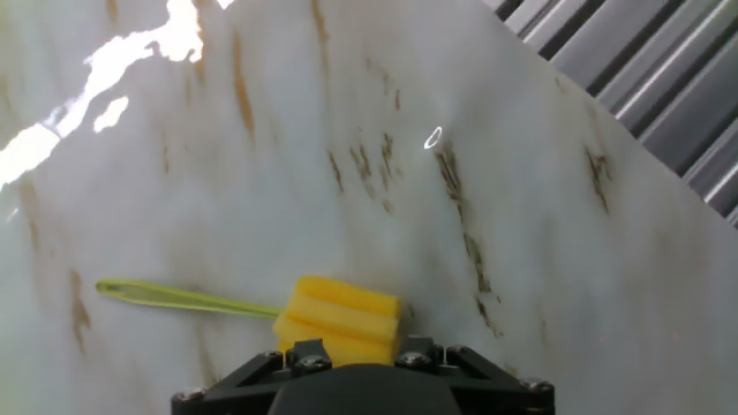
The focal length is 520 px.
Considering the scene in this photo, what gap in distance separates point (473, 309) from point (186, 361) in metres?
0.142

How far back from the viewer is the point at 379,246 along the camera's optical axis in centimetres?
25.5

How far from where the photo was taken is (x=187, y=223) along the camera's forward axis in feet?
0.850

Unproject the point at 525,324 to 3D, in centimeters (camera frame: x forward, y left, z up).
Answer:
(25.0, -7.3, -5.8)

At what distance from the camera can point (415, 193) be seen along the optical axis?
256 millimetres

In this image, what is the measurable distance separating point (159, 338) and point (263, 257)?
0.211ft

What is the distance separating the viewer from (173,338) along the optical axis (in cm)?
25.7

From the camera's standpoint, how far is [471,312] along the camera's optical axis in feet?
0.826

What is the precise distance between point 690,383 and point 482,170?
140 mm

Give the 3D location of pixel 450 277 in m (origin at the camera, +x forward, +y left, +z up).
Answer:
(0.253, -0.038, -0.036)

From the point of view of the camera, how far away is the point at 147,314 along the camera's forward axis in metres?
0.258

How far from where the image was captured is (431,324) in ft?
0.827

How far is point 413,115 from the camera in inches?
10.18

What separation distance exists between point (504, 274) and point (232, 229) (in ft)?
0.444

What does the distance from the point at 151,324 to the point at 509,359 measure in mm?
175

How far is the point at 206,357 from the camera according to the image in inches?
10.07

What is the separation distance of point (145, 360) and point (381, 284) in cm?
12.1

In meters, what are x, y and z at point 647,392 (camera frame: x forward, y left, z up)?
(0.247, -0.130, -0.090)
